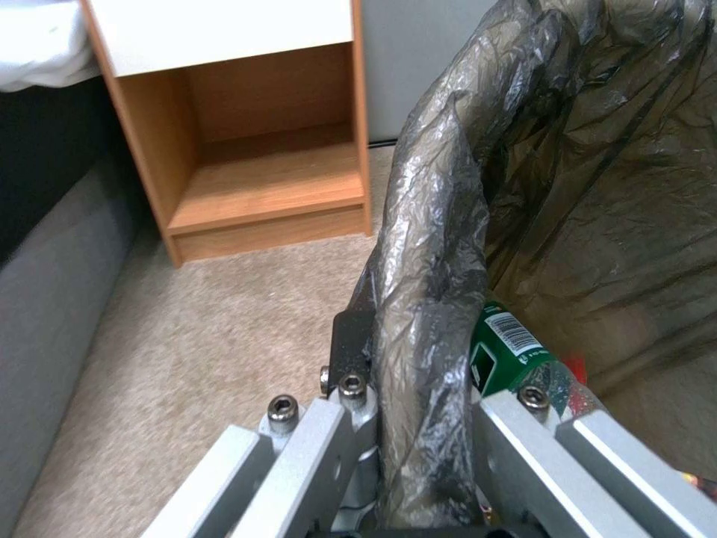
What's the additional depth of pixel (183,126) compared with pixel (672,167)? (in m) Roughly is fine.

0.56 m

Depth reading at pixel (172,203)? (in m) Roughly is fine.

0.71 m

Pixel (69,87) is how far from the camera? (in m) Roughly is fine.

0.50 m

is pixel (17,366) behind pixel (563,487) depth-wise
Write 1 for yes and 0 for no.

1

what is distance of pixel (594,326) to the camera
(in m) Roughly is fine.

0.22 m

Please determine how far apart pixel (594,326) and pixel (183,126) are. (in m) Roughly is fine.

0.78 m

